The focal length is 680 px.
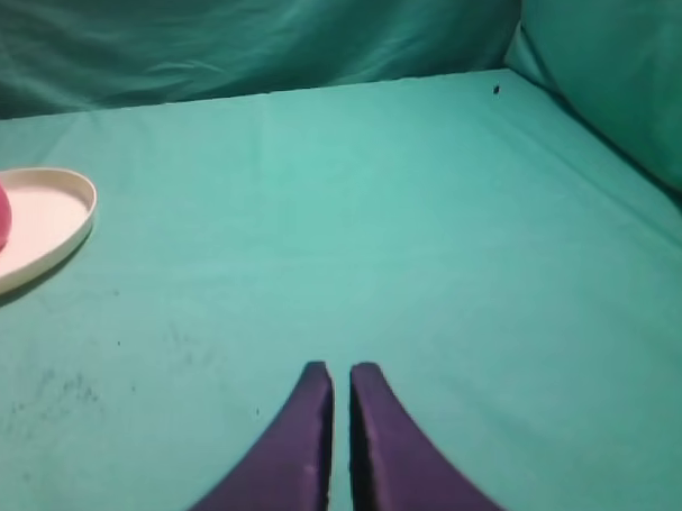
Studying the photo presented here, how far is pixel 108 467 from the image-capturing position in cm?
25.2

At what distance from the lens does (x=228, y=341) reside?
0.309m

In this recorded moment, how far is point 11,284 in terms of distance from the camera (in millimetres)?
342

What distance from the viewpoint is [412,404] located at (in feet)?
0.895

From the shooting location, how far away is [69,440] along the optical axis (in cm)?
26.3

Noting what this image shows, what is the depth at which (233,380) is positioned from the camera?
28.9 centimetres

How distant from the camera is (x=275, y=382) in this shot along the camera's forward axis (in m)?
0.287

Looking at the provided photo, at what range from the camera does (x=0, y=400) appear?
280 millimetres
